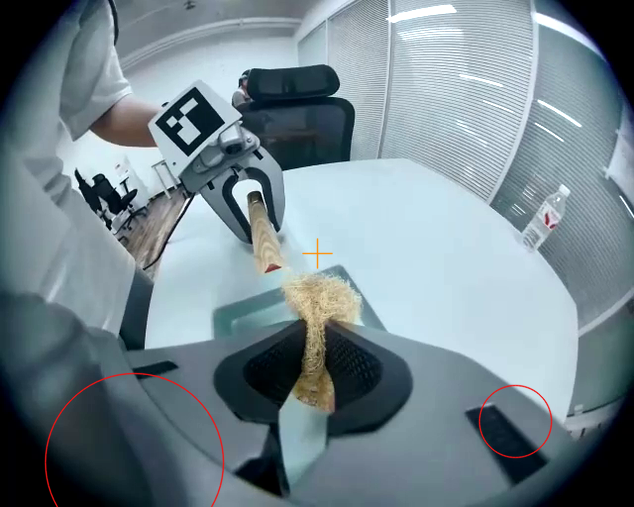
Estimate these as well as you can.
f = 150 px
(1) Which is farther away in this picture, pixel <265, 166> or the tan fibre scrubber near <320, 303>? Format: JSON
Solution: {"result": "pixel <265, 166>"}
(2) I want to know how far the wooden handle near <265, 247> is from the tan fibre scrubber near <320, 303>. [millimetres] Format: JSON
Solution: {"result_mm": 103}
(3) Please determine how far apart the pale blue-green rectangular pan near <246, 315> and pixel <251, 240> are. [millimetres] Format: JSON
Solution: {"result_mm": 99}
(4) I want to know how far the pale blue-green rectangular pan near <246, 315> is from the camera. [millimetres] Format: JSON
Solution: {"result_mm": 163}
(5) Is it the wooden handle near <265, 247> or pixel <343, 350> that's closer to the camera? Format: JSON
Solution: {"result": "pixel <343, 350>"}
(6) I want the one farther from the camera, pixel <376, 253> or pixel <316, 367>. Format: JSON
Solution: {"result": "pixel <376, 253>"}
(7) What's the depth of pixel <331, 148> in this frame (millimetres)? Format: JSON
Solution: {"result_mm": 553}
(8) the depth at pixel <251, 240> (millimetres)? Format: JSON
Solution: {"result_mm": 196}
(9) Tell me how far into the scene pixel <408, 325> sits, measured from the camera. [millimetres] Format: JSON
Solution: {"result_mm": 153}
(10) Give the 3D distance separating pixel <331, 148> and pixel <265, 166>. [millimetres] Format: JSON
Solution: {"result_mm": 519}
